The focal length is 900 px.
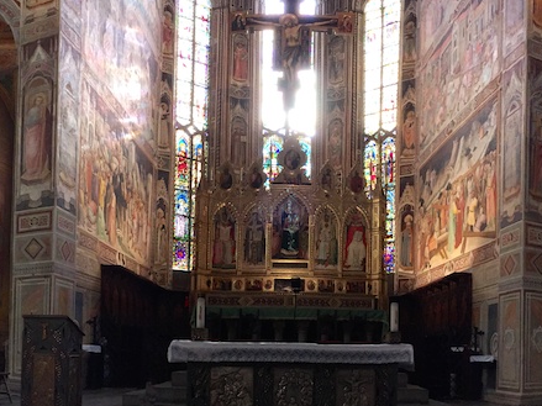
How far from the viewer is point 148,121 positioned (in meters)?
26.0

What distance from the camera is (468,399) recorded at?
1748 centimetres

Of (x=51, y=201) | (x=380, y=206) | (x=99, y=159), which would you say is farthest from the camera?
(x=380, y=206)

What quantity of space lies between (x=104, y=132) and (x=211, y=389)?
11.0 meters

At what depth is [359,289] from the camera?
25788 mm

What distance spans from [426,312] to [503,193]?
5082mm

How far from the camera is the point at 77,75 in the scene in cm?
1792

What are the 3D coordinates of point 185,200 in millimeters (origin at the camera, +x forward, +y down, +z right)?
(28379, -79, -2676)

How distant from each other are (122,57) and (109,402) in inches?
379

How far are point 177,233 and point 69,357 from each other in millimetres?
16889

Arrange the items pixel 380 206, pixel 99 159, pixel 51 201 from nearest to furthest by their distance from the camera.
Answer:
pixel 51 201, pixel 99 159, pixel 380 206

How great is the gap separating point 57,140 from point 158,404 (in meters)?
6.38

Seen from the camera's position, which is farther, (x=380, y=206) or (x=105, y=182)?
(x=380, y=206)

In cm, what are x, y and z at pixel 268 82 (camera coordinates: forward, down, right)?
(2962, -400, -7)

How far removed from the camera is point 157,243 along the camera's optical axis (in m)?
26.7

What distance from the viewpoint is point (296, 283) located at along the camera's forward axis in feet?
68.8

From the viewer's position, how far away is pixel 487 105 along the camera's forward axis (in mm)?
19078

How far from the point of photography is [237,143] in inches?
1145

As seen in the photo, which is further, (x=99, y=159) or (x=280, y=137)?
(x=280, y=137)

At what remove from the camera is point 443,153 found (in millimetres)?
23234

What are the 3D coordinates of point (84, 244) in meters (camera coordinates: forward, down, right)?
(18.31, 0.85, -3.77)

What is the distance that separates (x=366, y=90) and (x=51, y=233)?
50.9ft
